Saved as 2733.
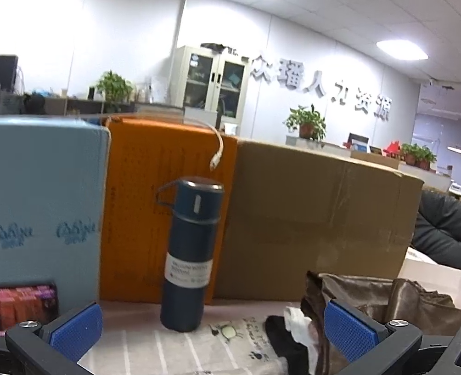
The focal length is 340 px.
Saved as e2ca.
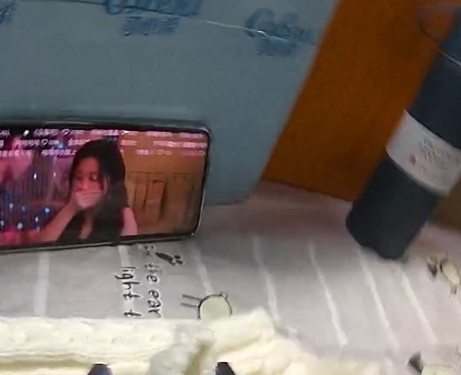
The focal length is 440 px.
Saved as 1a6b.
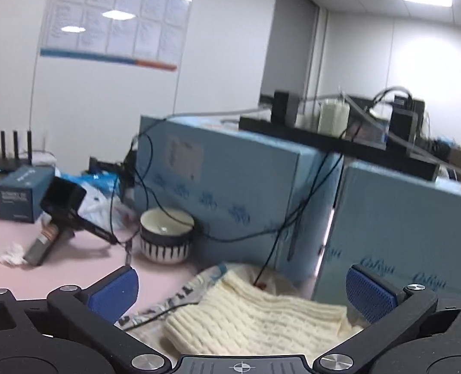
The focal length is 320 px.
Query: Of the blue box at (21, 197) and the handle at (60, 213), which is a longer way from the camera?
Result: blue box
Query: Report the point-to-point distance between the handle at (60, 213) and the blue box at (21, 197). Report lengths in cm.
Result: 22
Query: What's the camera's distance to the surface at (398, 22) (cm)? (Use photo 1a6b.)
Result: 324
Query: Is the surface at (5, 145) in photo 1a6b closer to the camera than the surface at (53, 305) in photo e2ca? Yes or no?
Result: no
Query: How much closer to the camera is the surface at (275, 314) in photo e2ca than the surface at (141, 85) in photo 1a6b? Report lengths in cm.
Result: 197
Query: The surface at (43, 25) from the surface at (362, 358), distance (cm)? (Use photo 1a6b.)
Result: 213
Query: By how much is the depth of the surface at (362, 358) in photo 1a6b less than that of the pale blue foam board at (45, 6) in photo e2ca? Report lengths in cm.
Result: 13
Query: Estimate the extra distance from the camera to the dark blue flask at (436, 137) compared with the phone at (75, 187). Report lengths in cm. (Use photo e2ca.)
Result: 8
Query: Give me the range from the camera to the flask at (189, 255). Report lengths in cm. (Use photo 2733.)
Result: 45
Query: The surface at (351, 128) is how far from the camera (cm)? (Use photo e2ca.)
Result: 39
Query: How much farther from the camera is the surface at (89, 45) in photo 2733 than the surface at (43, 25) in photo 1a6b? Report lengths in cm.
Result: 195
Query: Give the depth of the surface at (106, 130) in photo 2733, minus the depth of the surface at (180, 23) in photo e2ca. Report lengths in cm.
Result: 18
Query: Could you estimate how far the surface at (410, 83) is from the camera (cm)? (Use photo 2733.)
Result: 580
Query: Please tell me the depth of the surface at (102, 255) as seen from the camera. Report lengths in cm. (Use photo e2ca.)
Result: 24
